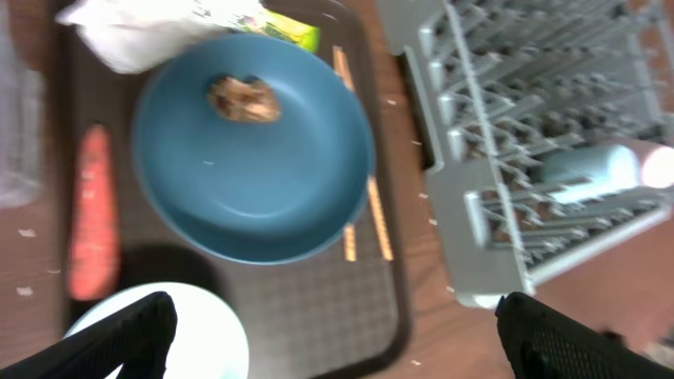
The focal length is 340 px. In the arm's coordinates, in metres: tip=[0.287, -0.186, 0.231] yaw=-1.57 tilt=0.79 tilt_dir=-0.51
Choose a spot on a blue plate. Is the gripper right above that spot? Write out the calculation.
Blue plate: pixel (256, 185)
Spot straight below the gripper: (220, 277)
Offset right in the image ≈ 0.026 m
Offset up in the image ≈ 0.084 m
Image right, in the arm's axes = (cos(yaw), sin(yaw)) = (cos(-1.57), sin(-1.57)) = (0.001, -1.000)
Image up, in the arm's axes = (-sin(yaw), cos(yaw)) = (1.000, 0.001)
Move = offset right · image right + offset up · image up = 0.026 · (0.001, -1.000) + 0.084 · (1.000, 0.001) = (0.084, -0.026) m
Goal = tip + move = (0.287, -0.186) + (0.084, -0.026) = (0.371, -0.212) m
Distance to move = √(0.084² + (-0.026)²) = 0.088 m
Lined up (within 0.02 m)? 0.088 ≥ 0.02, so no
